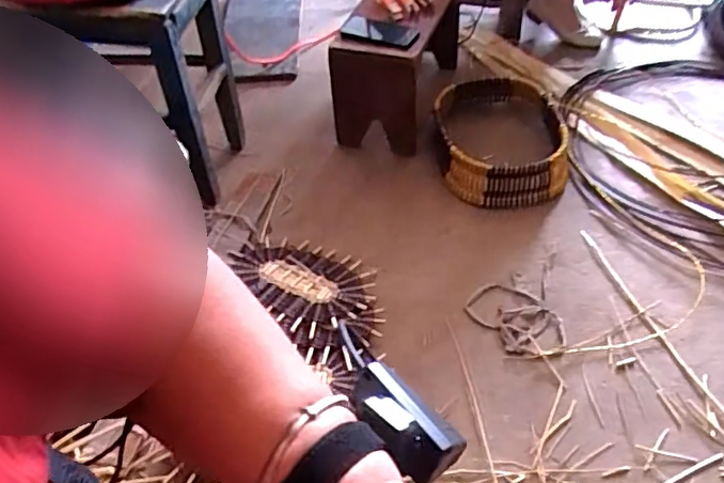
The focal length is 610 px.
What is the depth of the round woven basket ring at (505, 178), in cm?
138.2
